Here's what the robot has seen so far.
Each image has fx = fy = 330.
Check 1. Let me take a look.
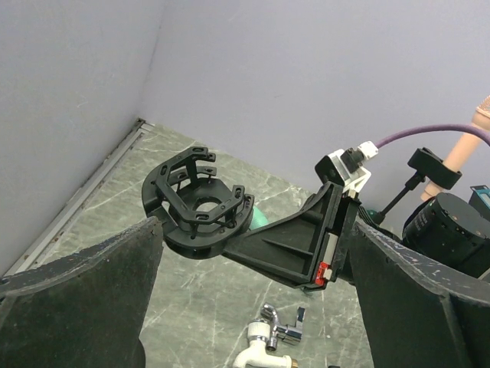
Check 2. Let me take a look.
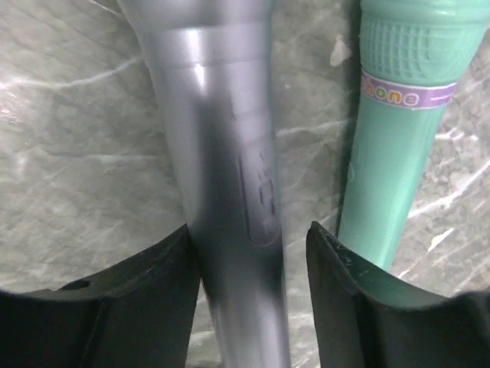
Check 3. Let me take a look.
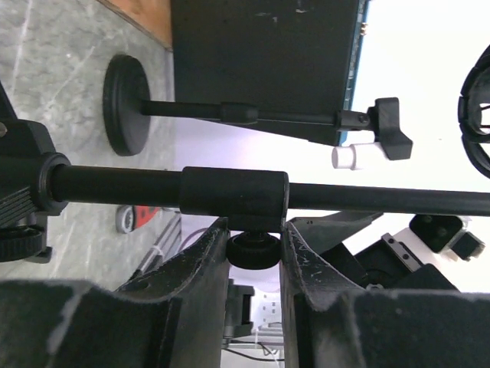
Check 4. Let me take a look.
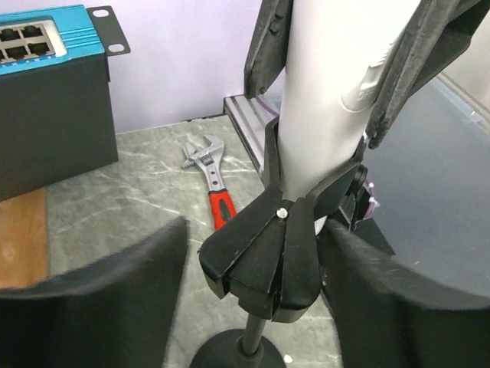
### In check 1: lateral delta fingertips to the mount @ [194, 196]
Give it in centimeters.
left: 6.9

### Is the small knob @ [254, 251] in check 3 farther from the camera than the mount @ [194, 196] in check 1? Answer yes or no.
No.

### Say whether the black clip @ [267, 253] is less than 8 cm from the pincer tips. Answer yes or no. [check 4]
Yes.

